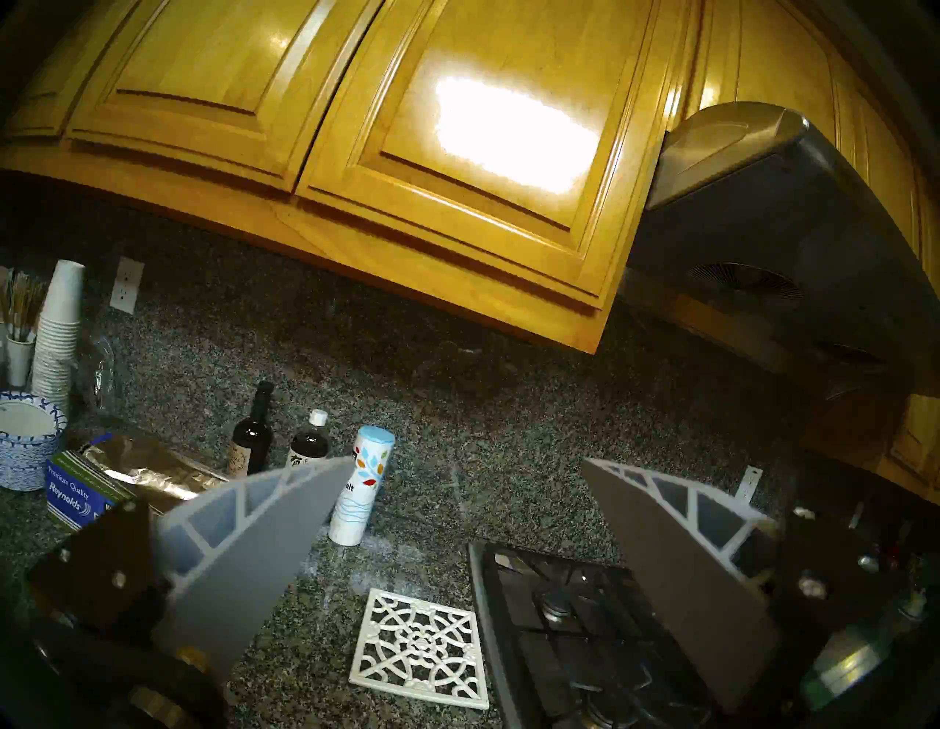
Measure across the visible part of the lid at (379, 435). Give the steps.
Real span ≈ 6.5 cm
Edges: (360, 428), (394, 441)
Span in pixels = √((394 − 360)² + (441 − 428)²) = 36 px
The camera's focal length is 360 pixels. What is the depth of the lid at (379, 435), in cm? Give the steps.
Distance = focal length × real span / span in pixels = 360 × 6.5 / 36 = 65.0 cm
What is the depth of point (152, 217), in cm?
62.2
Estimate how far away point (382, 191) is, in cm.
40.6
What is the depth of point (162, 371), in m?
0.667
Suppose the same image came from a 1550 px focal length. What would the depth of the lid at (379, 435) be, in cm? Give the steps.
Distance = focal length × real span / span in pixels = 1550 × 6.5 / 36 = 279.9 cm
